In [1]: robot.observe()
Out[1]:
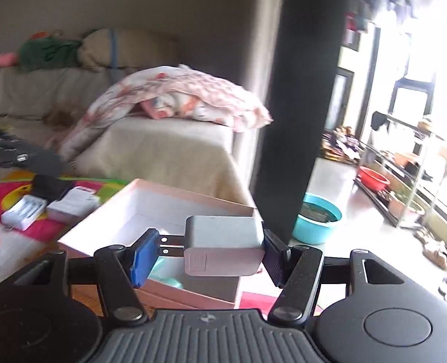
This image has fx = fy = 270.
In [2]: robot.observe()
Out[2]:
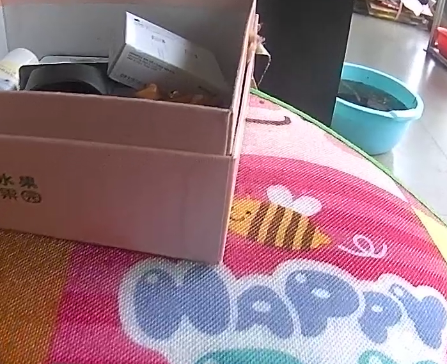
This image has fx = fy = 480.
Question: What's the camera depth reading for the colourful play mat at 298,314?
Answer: Approx. 173 millimeters

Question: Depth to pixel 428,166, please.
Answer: Approx. 1394 millimeters

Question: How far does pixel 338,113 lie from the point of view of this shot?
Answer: Approx. 1252 millimeters

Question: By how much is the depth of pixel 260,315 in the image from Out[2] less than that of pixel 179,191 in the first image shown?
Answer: 236 millimeters

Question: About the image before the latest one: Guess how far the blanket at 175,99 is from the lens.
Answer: Approx. 518 millimeters

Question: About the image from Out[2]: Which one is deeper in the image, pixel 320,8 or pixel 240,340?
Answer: Pixel 320,8

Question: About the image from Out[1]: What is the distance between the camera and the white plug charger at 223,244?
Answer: Approx. 116 millimeters

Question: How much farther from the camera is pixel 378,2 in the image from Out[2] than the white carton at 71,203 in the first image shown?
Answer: 2478 millimeters

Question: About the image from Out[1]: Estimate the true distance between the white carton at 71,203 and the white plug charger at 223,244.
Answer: Approx. 355 millimeters

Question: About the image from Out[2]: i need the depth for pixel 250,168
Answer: Approx. 247 millimeters

